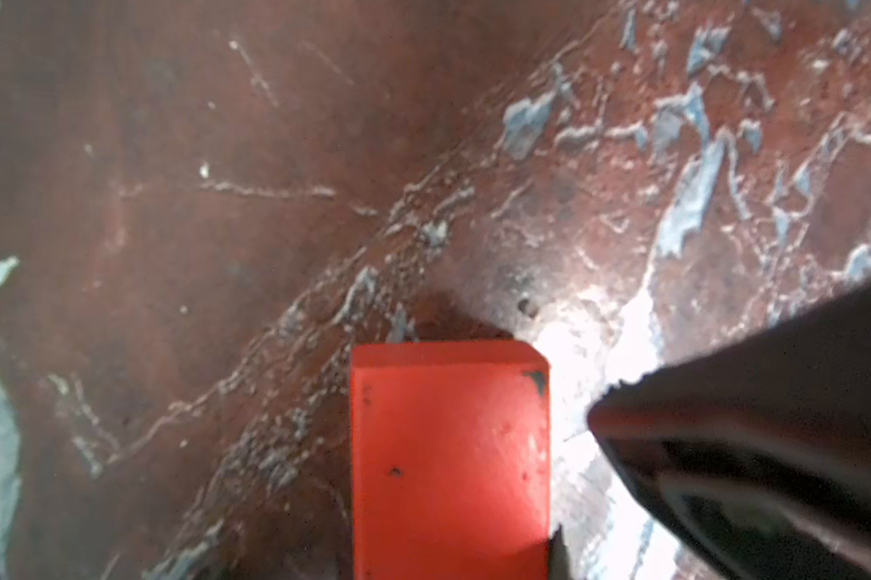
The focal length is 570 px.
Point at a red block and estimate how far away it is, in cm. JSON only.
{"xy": [450, 403], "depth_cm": 8.1}
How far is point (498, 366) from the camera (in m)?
0.081
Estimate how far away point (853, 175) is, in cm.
10.3
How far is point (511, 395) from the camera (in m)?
0.081
